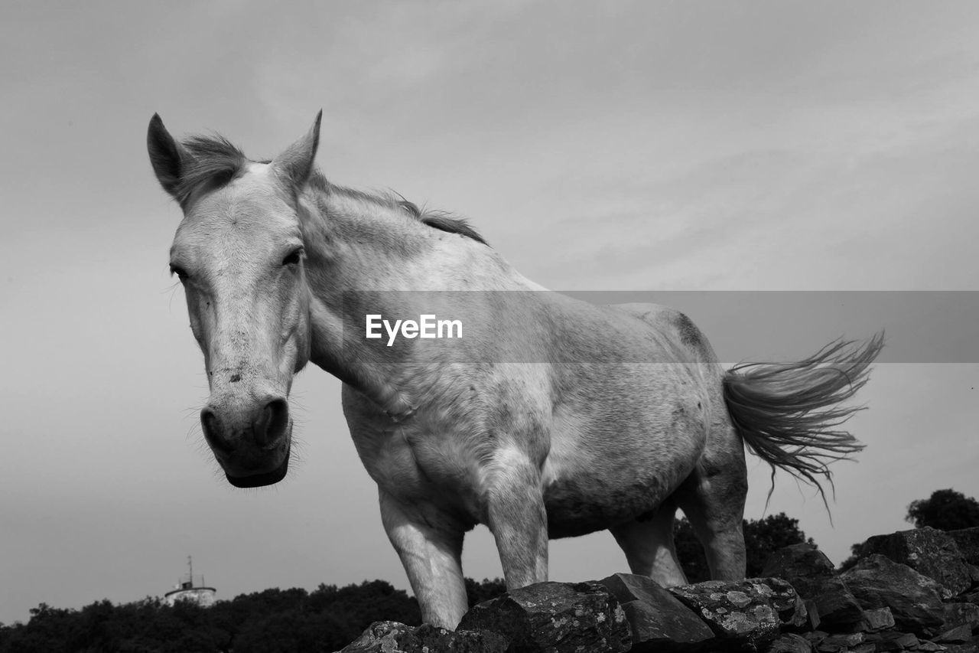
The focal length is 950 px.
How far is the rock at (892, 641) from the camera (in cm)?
539.1
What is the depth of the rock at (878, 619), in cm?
546.1
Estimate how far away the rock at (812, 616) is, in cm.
530.5
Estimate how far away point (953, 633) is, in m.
5.527
